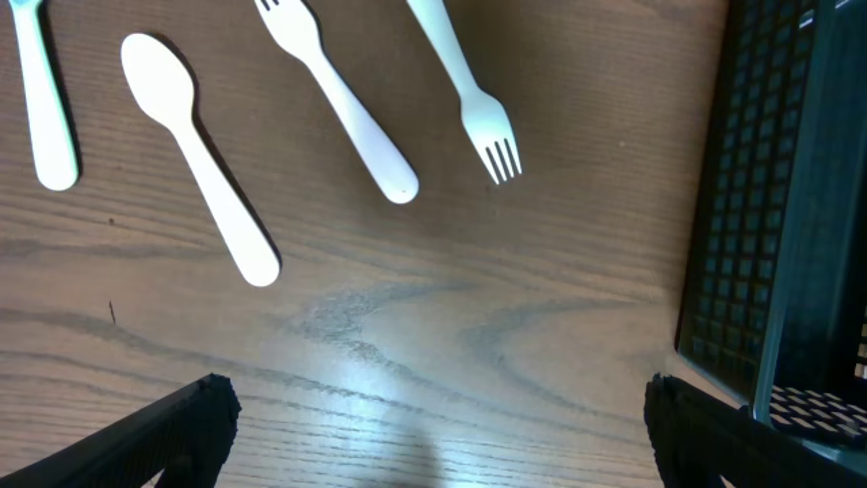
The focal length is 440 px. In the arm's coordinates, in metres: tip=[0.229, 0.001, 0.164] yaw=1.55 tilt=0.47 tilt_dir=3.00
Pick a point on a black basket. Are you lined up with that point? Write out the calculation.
Black basket: pixel (775, 289)
Spot straight below the gripper: (417, 301)
Gap right in the image: about 0.161 m
Gap up in the image: about 0.016 m
Image right, in the arm's axes = (cos(yaw), sin(yaw)) = (cos(1.55), sin(1.55)) = (0.021, 1.000)
Image up, in the arm's axes = (-sin(yaw), cos(yaw)) = (-1.000, 0.021)
Move = gap right * image right + gap up * image up = 0.161 * (0.021, 1.000) + 0.016 * (-1.000, 0.021) = (-0.013, 0.161) m
Goal = tip + move = (0.229, 0.001) + (-0.013, 0.161) = (0.216, 0.162) m
Distance to move = sqrt((-0.013)^2 + 0.161^2) = 0.162 m
Lined up (within 0.02 m)? 0.162 >= 0.02, so no
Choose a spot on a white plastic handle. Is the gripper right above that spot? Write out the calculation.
White plastic handle: pixel (251, 250)
Spot straight below the gripper: (417, 301)
Gap right in the image: about -0.100 m
Gap up in the image: about 0.031 m
Image right, in the arm's axes = (cos(yaw), sin(yaw)) = (cos(1.55), sin(1.55)) = (0.021, 1.000)
Image up, in the arm's axes = (-sin(yaw), cos(yaw)) = (-1.000, 0.021)
Move = gap right * image right + gap up * image up = -0.100 * (0.021, 1.000) + 0.031 * (-1.000, 0.021) = (-0.033, -0.099) m
Goal = tip + move = (0.229, 0.001) + (-0.033, -0.099) = (0.196, -0.098) m
Distance to move = sqrt((-0.033)^2 + (-0.099)^2) = 0.104 m
Lined up (within 0.02 m)? 0.104 >= 0.02, so no
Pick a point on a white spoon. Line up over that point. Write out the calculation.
White spoon: pixel (157, 76)
Spot straight below the gripper: (417, 301)
Gap right in the image: about -0.155 m
Gap up in the image: about 0.133 m
Image right, in the arm's axes = (cos(yaw), sin(yaw)) = (cos(1.55), sin(1.55)) = (0.021, 1.000)
Image up, in the arm's axes = (-sin(yaw), cos(yaw)) = (-1.000, 0.021)
Move = gap right * image right + gap up * image up = -0.155 * (0.021, 1.000) + 0.133 * (-1.000, 0.021) = (-0.136, -0.152) m
Goal = tip + move = (0.229, 0.001) + (-0.136, -0.152) = (0.093, -0.151) m
Distance to move = sqrt((-0.136)^2 + (-0.152)^2) = 0.204 m
Lined up to begin with (within 0.02 m)? 0.204 >= 0.02, so no
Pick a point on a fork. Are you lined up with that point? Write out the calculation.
Fork: pixel (485, 124)
Spot straight below the gripper: (417, 301)
Gap right in the image: about 0.040 m
Gap up in the image: about 0.108 m
Image right, in the arm's axes = (cos(yaw), sin(yaw)) = (cos(1.55), sin(1.55)) = (0.021, 1.000)
Image up, in the arm's axes = (-sin(yaw), cos(yaw)) = (-1.000, 0.021)
Move = gap right * image right + gap up * image up = 0.040 * (0.021, 1.000) + 0.108 * (-1.000, 0.021) = (-0.107, 0.042) m
Goal = tip + move = (0.229, 0.001) + (-0.107, 0.042) = (0.122, 0.043) m
Distance to move = sqrt((-0.107)^2 + 0.042^2) = 0.115 m
Lined up (within 0.02 m)? 0.115 >= 0.02, so no
